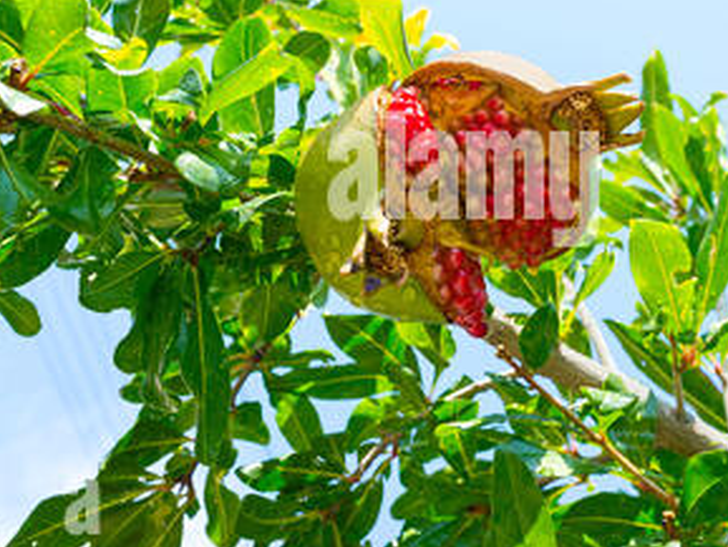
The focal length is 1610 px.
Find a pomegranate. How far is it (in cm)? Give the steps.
Position in the image: (454, 182)
Endpoints: (313, 258), (625, 94)
Size in the image = sqrt((625 - 313)^2 + (258 - 94)^2) = 352 px
Actual size ≈ 9.2 cm
Depth = focal length * actual size / size in the image = 1610 * 9.2 / 352 = 42.1 cm
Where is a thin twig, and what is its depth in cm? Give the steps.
Position in the image: (590, 434)
Endpoints: (497, 349), (676, 507)
Size in the image = sqrt((676 - 497)^2 + (507 - 349)^2) = 239 px
Actual size ≈ 7.1 cm
Depth = focal length * actual size / size in the image = 1610 * 7.1 / 239 = 47.8 cm
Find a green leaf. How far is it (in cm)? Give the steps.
Position in the image: (205, 369)
Endpoints: (195, 270), (215, 460)
Size in the image = sqrt((215 - 195)^2 + (460 - 270)^2) = 191 px
Actual size ≈ 5.8 cm
Depth = focal length * actual size / size in the image = 1610 * 5.8 / 191 = 48.9 cm
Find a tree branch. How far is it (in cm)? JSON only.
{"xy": [668, 424], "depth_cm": 50.7}
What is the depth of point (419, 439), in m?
0.533
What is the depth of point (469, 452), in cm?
51.4
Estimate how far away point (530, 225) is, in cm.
42.6
